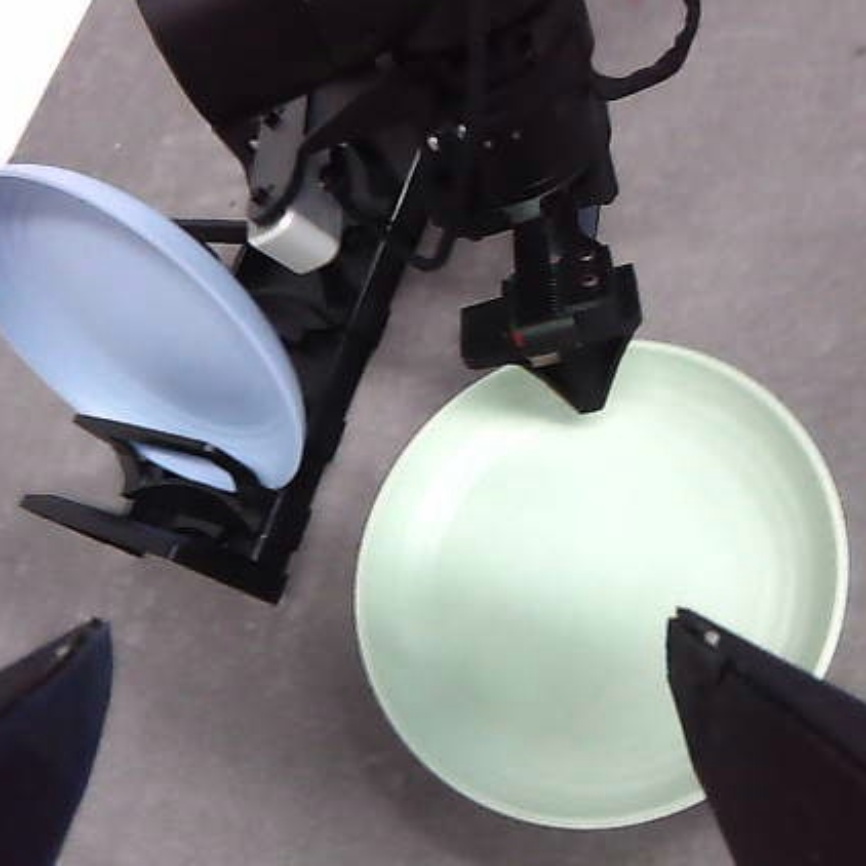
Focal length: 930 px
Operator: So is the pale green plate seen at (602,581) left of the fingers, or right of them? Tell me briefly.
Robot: The pale green plate seen at (602,581)? right.
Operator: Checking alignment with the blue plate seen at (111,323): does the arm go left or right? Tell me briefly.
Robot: Left, that's it.
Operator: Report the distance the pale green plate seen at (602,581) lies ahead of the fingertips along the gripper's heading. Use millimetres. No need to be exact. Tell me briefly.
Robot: About 226 millimeters.
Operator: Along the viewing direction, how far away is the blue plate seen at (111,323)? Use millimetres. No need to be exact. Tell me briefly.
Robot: 467 millimeters.
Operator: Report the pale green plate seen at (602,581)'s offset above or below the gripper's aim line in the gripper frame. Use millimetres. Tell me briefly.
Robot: It's 110 millimeters down in the gripper's frame.
